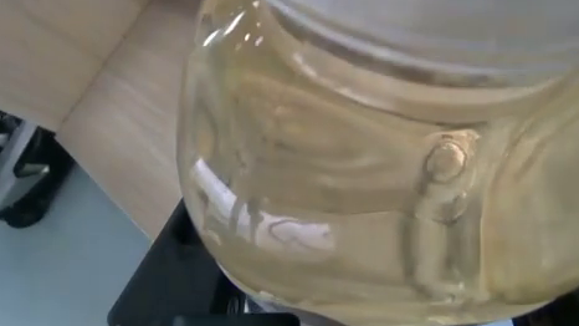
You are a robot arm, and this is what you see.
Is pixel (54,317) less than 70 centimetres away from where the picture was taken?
no
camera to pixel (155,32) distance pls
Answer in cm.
65.4 centimetres
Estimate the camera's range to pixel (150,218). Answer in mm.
514 millimetres
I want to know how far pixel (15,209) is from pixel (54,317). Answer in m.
0.412 metres
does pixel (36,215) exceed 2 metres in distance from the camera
no
